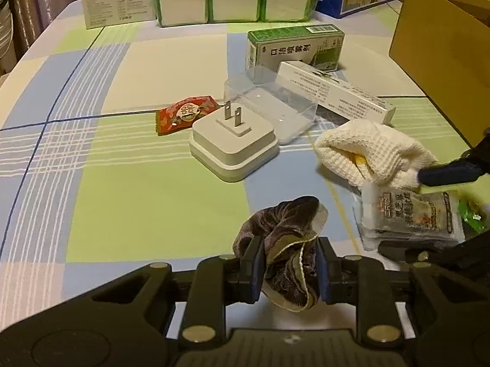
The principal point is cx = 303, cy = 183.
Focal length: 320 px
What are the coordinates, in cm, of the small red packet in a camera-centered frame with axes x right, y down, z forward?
-11.1, -5.1, 29.4
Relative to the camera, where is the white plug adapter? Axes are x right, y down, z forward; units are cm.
-4.7, -1.7, 25.1
